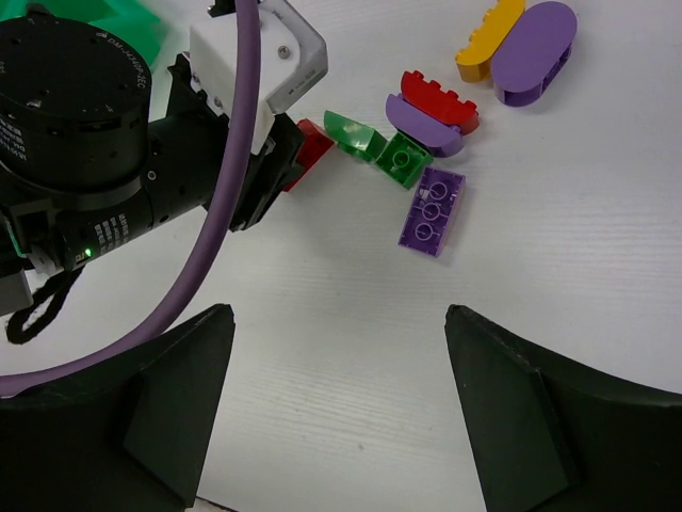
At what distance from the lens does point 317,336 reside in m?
0.372

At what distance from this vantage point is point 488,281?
0.316 metres

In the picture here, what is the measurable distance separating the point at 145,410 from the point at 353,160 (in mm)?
305

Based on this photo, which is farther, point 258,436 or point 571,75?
point 258,436

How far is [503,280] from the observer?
31.2cm

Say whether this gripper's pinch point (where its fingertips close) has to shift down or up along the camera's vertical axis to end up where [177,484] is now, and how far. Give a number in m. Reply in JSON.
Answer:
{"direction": "down", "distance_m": 0.035}

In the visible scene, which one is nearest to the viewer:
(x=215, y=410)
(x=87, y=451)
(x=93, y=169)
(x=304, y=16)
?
(x=87, y=451)

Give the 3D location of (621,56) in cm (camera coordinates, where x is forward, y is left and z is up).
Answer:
(28.5, -19.5, 13.6)

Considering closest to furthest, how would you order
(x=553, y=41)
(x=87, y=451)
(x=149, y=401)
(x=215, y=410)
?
(x=87, y=451) < (x=149, y=401) < (x=215, y=410) < (x=553, y=41)

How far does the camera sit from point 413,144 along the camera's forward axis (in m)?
0.321

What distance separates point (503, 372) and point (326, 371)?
28.7 cm

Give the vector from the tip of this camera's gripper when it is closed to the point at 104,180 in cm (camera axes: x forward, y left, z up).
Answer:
(3.0, 10.0, 5.2)

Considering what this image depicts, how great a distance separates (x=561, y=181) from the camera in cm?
29.8

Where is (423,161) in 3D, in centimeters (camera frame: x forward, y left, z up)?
(31.7, -6.5, 7.0)

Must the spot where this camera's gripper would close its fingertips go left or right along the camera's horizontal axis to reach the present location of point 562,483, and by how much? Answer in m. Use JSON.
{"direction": "right", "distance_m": 0.038}

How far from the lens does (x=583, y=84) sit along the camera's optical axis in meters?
0.294

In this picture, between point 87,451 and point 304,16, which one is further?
point 304,16

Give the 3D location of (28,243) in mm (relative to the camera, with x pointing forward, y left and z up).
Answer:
(184, 137, 5)

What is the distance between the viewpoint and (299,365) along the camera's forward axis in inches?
14.89

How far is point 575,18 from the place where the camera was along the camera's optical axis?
27.0cm

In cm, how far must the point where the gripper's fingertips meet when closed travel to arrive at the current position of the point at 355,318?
21.2

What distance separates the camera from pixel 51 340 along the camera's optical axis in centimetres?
51.9

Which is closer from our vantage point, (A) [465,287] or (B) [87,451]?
(B) [87,451]

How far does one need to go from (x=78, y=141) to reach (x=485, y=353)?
0.516 feet

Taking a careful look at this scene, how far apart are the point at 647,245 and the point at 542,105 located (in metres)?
0.121

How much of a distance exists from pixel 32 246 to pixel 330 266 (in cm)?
22.5

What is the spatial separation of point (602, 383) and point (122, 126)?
0.563 ft
